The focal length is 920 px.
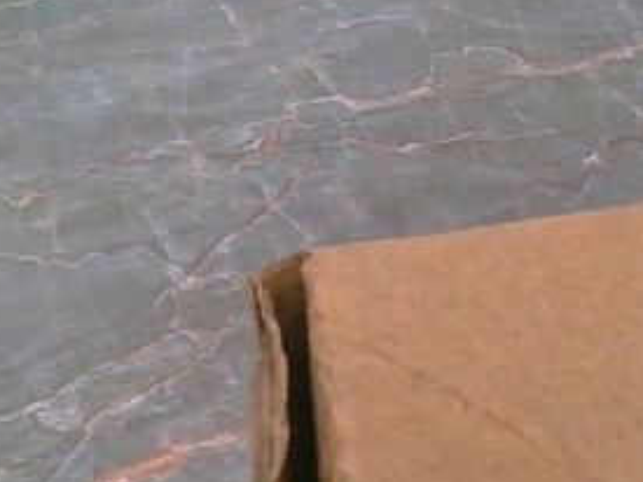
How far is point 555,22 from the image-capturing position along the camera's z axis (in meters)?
0.311

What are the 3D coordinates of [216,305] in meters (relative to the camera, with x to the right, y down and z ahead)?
(-0.026, 0.016, 0.232)

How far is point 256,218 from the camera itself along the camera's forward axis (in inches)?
9.89

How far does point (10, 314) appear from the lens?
0.749 ft

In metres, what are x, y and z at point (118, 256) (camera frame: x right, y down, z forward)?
(-0.053, 0.004, 0.241)

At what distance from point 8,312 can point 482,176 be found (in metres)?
0.134

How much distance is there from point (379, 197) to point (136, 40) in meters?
0.099

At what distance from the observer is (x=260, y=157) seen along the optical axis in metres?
0.266

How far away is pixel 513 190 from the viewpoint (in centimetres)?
26.0

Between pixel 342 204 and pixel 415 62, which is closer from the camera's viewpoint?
pixel 342 204

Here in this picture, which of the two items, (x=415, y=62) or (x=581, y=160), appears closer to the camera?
(x=581, y=160)

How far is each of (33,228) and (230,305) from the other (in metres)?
0.059

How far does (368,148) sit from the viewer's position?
10.63 inches

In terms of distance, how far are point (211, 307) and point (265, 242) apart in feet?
0.082

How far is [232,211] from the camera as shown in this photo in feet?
0.830

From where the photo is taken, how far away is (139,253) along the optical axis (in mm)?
242

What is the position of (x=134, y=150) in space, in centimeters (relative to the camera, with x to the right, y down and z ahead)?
(-5.3, -2.5, 26.7)

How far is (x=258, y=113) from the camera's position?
278 millimetres

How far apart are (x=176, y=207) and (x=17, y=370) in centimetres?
6.3

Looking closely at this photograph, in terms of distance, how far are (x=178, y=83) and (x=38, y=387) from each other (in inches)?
4.37
